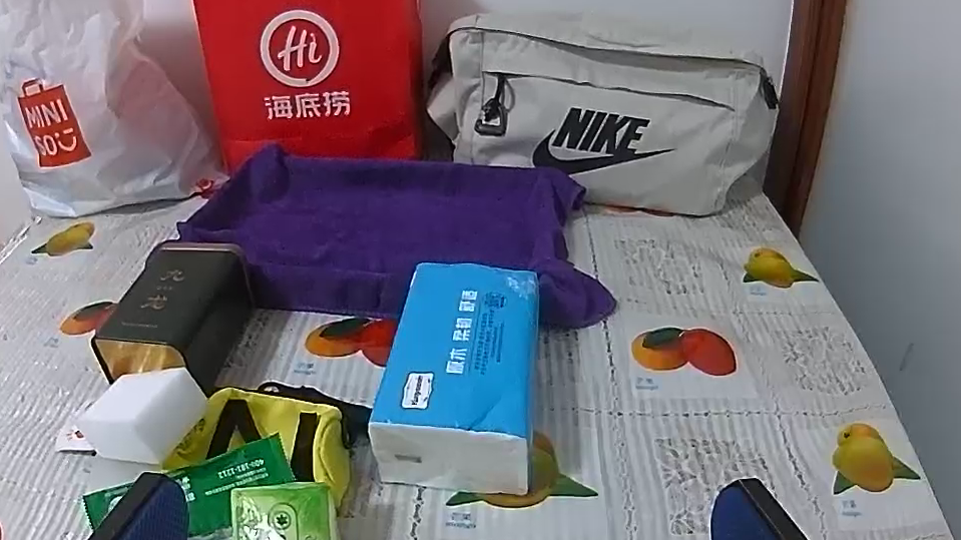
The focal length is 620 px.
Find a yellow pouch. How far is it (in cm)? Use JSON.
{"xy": [234, 415], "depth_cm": 35.2}
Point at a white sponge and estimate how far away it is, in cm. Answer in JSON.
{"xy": [139, 419], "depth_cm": 29.0}
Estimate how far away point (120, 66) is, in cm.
53.6
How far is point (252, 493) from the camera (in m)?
0.29
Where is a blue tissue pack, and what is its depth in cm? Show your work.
Position in the image: (451, 415)
Endpoints: (385, 372), (532, 381)
Size in the image = √((532 − 385)² + (381 − 372)²) = 147 px
Actual size ≈ 8.5 cm
Depth = focal length × actual size / size in the image = 620 × 8.5 / 147 = 35.9 cm
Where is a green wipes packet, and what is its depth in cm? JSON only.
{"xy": [285, 528], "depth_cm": 28.5}
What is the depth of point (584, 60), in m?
0.58
